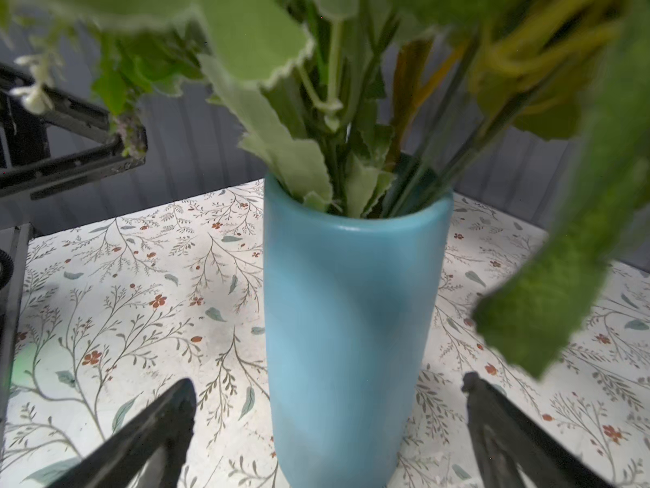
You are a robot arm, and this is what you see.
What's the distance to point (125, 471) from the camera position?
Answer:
6.5 centimetres.
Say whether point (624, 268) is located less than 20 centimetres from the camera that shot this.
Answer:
No.
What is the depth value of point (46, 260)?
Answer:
39.4 centimetres.
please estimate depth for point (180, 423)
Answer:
8.7 centimetres.
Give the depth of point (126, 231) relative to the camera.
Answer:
45.5 centimetres.
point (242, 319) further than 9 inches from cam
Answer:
Yes.
